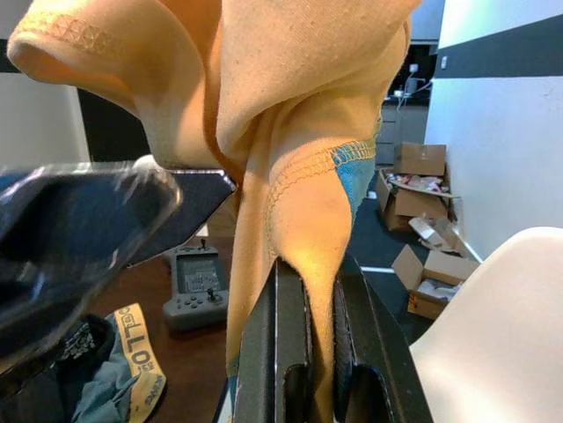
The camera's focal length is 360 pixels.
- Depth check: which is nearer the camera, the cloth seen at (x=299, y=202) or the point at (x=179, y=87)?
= cloth seen at (x=299, y=202)
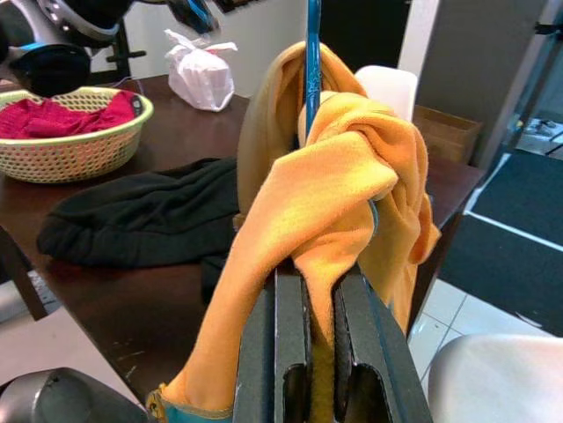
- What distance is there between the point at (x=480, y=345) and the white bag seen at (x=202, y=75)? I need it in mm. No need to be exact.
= 828
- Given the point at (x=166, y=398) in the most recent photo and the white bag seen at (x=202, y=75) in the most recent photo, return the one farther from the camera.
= white bag seen at (x=202, y=75) in the most recent photo
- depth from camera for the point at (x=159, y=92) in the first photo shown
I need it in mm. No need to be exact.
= 113
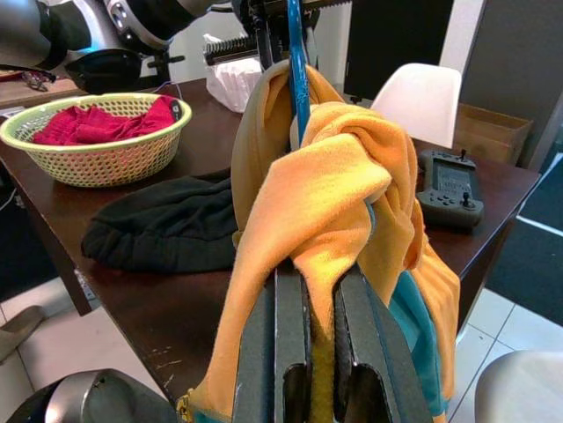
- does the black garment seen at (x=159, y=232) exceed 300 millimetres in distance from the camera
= Yes
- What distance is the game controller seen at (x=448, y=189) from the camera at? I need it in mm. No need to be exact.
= 542
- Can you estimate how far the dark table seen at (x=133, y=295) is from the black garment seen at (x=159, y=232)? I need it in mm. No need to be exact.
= 85
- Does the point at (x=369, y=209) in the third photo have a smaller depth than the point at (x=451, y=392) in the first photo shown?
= Yes
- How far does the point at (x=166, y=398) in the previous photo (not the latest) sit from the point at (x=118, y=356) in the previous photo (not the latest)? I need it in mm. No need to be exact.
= 246
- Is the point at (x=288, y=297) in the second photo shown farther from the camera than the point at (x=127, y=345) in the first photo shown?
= No
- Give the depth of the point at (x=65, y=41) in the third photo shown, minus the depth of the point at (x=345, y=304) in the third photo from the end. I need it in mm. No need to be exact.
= 232
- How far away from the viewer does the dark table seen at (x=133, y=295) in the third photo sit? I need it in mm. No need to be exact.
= 390
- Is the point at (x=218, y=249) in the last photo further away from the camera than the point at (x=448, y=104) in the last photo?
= No
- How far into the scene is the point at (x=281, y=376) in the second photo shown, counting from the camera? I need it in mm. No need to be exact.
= 63
